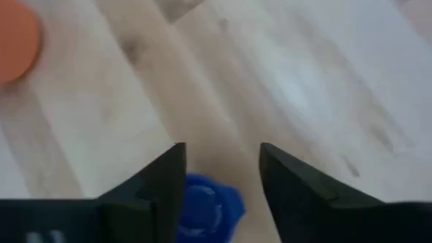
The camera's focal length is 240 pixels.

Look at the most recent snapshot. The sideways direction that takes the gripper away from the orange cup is right.
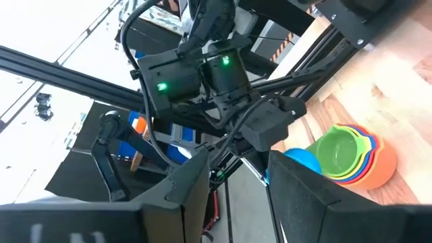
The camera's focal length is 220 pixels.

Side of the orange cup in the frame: right.
